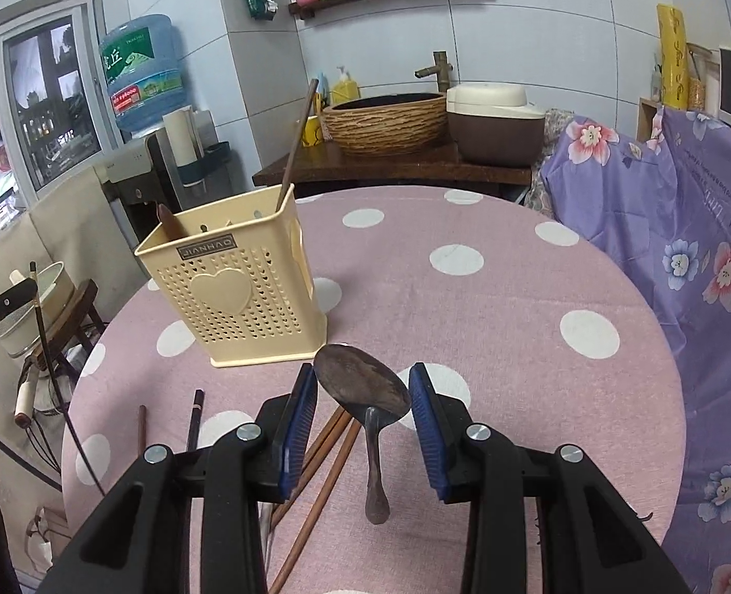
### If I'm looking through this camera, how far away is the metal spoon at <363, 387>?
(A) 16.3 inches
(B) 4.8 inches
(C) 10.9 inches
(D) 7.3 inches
B

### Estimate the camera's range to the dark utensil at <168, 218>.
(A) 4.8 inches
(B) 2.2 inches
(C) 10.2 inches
C

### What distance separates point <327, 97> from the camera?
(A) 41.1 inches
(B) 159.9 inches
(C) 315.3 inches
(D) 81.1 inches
A

